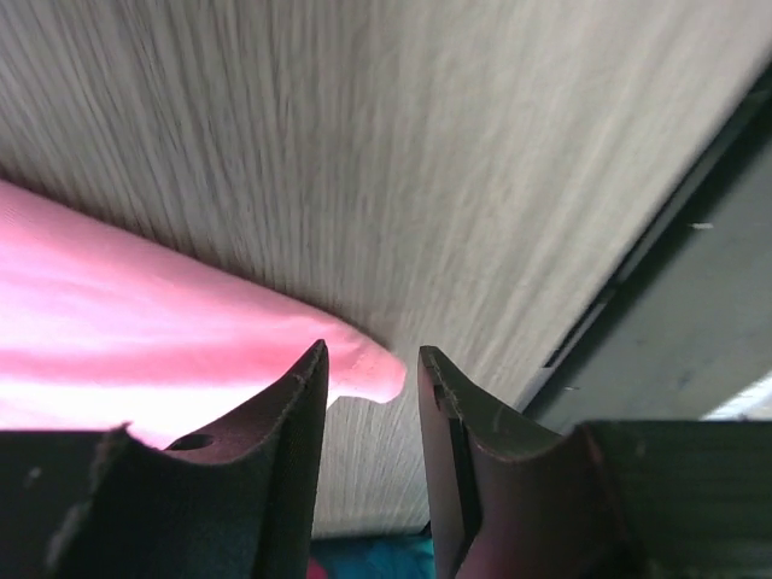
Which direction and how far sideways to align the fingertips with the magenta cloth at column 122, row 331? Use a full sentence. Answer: The left/right displacement of the magenta cloth at column 122, row 331 relative to the tool tip is 83 millimeters left.
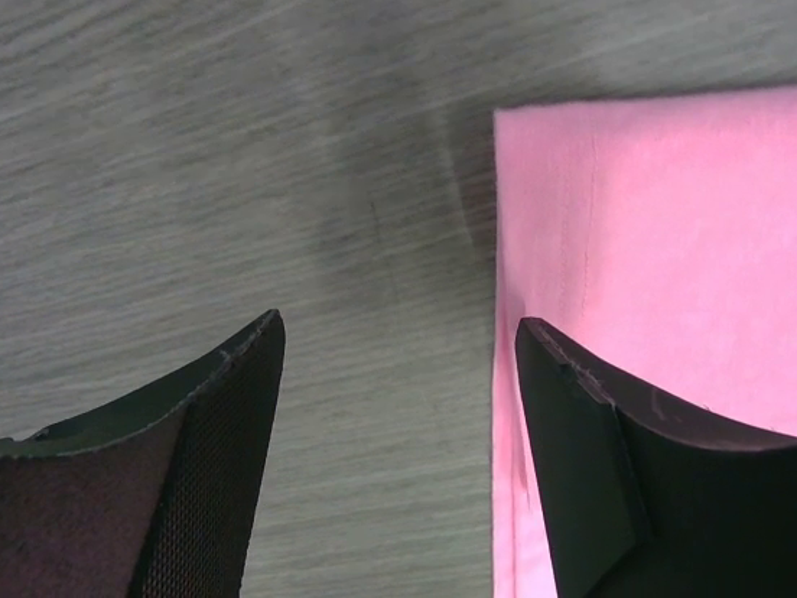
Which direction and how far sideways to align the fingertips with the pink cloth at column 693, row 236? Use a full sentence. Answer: The left/right displacement of the pink cloth at column 693, row 236 relative to the tool tip is 78 millimeters right.
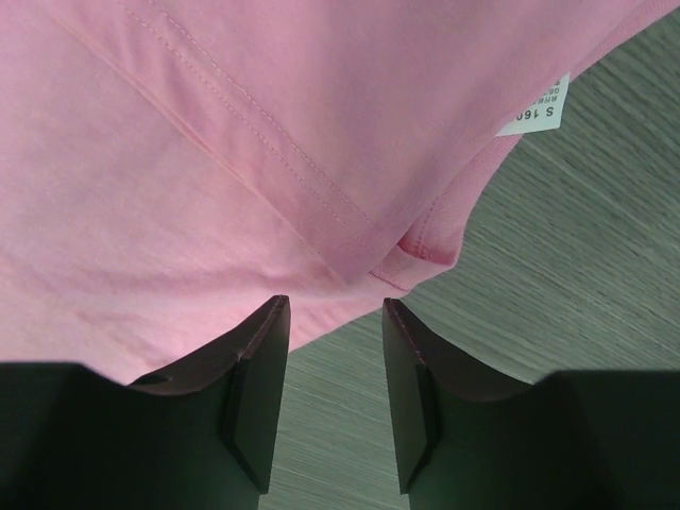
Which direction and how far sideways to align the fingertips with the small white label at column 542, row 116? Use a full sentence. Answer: The left/right displacement of the small white label at column 542, row 116 relative to the tool tip is 69 millimeters right.
